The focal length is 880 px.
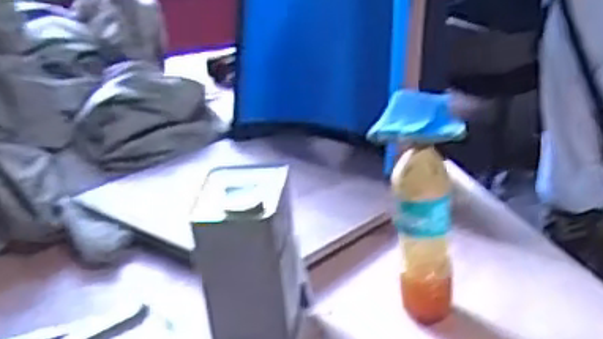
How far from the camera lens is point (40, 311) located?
1382 millimetres

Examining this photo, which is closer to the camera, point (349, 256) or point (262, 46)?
point (349, 256)

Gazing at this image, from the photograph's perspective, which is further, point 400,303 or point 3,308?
point 3,308

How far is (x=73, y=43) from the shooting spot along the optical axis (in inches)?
85.97

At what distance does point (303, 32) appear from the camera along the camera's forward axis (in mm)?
1795

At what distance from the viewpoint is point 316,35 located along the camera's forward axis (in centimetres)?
178.8

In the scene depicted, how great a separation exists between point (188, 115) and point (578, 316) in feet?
3.460

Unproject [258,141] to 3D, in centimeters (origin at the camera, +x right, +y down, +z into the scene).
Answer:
(-8.8, -5.8, 186.3)

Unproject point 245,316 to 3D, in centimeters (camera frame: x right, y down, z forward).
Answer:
(-7.1, 18.8, 113.1)

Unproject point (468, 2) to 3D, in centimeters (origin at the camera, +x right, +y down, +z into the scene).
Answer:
(51.7, -52.0, 271.7)

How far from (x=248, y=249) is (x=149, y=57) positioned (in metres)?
1.118

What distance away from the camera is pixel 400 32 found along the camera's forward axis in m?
1.522

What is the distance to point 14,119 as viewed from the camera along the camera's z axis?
72.02 inches

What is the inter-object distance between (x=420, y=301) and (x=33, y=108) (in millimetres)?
1019

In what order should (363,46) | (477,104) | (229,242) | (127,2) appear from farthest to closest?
(477,104) → (127,2) → (363,46) → (229,242)

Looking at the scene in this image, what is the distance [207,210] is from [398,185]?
0.251 metres

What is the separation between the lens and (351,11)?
1750 mm

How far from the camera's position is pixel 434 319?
3.943 ft

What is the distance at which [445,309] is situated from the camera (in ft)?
3.970

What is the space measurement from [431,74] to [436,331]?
0.517 m

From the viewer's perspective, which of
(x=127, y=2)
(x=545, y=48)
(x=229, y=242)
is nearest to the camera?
(x=229, y=242)

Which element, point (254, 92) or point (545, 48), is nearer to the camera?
point (545, 48)

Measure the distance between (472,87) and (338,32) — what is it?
109.6cm
